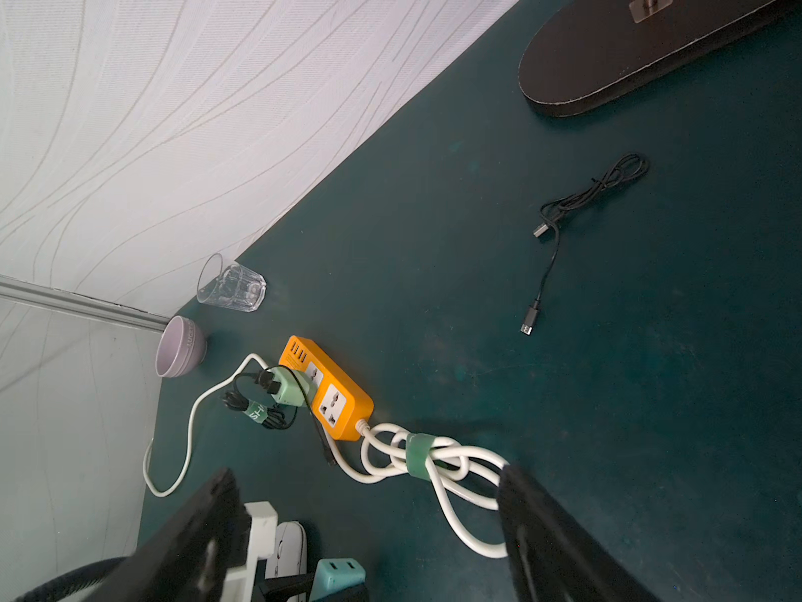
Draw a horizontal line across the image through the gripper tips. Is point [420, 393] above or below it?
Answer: Above.
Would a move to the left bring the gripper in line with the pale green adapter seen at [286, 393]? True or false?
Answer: True.
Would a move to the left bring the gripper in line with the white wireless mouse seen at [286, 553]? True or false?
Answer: True.
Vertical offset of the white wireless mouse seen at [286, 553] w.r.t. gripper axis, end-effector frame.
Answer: Down by 12.7 in.
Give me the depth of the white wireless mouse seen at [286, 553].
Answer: Approx. 14.9 in.
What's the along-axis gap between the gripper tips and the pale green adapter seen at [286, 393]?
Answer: Approx. 8.8 in.
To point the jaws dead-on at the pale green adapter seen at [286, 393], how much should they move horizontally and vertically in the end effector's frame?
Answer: Left by 3.4 in, down by 6.7 in.
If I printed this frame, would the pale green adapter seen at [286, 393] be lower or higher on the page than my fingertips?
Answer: Higher.
